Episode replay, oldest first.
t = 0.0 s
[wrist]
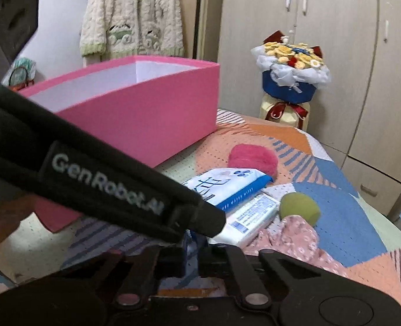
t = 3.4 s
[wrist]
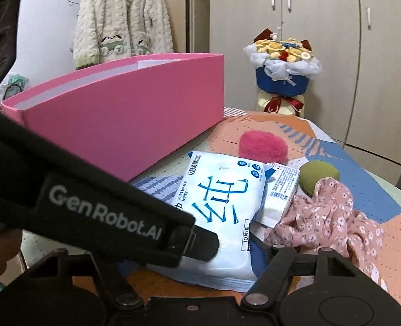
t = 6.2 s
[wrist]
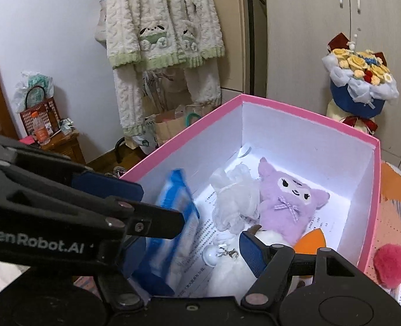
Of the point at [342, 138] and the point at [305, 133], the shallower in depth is the point at [342, 138].
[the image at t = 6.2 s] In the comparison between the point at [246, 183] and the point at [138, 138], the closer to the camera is the point at [246, 183].
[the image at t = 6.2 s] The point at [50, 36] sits 89 centimetres from the camera.
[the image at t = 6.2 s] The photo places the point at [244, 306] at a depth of 5 centimetres.
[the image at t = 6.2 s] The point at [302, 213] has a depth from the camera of 22 centimetres.
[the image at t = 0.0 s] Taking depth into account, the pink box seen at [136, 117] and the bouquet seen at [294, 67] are 58 centimetres apart.
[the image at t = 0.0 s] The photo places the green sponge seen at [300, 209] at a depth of 20 centimetres.
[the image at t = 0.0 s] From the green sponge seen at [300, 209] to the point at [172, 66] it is 30 centimetres.
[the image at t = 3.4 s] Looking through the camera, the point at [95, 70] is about 34 centimetres away.
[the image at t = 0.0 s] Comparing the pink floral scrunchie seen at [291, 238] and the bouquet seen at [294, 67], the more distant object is the bouquet.
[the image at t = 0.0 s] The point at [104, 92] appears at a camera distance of 37 centimetres.
